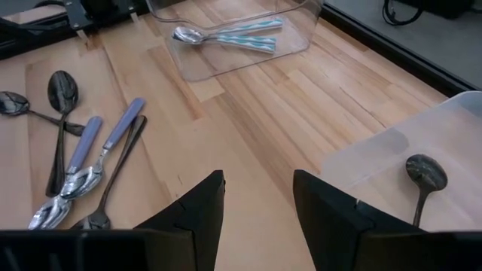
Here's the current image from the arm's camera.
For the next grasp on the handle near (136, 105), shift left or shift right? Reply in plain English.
To reach the handle near (136, 105), the hand has to go left.
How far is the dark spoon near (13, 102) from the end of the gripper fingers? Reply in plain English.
The Euclidean distance from the gripper fingertips to the dark spoon near (13, 102) is 44.0 centimetres.
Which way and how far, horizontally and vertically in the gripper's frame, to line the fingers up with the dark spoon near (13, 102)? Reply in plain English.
The in-plane displacement from the gripper axis to the dark spoon near (13, 102) amounts to 35.2 centimetres to the left and 2.5 centimetres down.
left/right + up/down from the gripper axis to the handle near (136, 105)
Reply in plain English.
The sideways and vertical offset from the gripper's axis to the handle near (136, 105) is 16.1 centimetres to the left and 2.7 centimetres down.
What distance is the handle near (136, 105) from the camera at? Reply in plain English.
The z-distance from the camera to the handle near (136, 105) is 35.6 centimetres.
